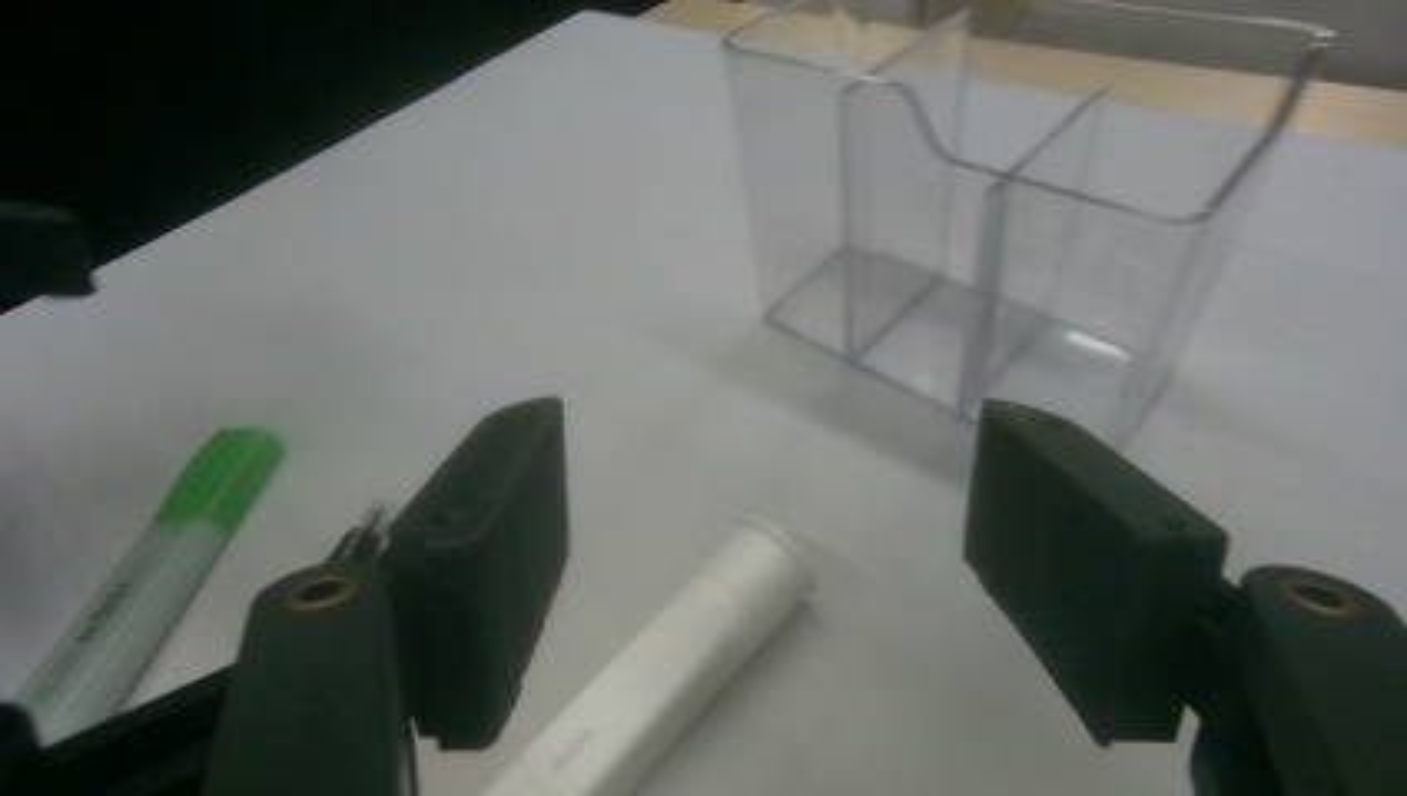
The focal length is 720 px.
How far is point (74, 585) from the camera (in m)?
0.235
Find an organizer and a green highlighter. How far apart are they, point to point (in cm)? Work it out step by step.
Organizer: at (1056, 147), depth ≈ 18.4 cm
Green highlighter: at (74, 691), depth ≈ 19.4 cm
Gap across the image ≈ 29.7 cm
Depth gap = 19.4 − 18.4 = 1.0 cm
Total distance = √(gap across the image² + depth gap²) = √(29.7² + 1.0²) = 29.7 cm
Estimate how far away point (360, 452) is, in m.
0.257
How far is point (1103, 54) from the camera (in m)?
0.188
